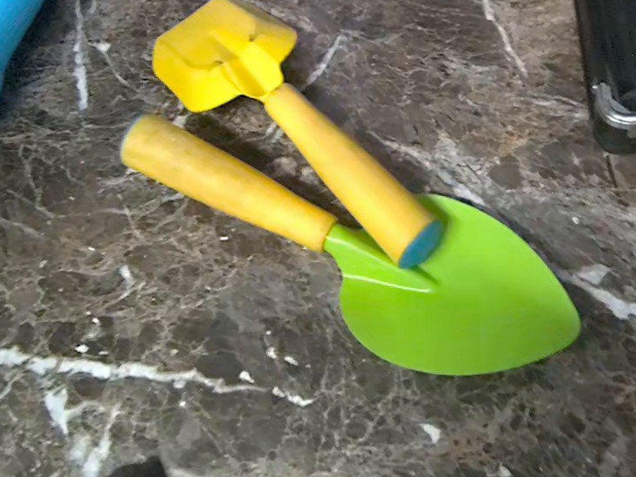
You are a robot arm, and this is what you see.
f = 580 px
**If you stretched a string from the surface at (436, 21) straight to the surface at (549, 278), how long would it be, in millimetres? Number only.**
158

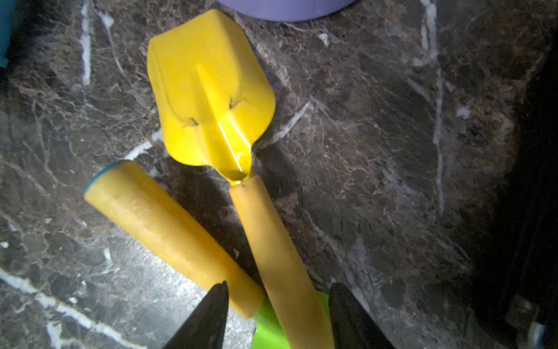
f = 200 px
**If you stretched a string from the surface at (386, 189) straight to the surface at (106, 200), how long would it be, in millimetres? Number only.**
152

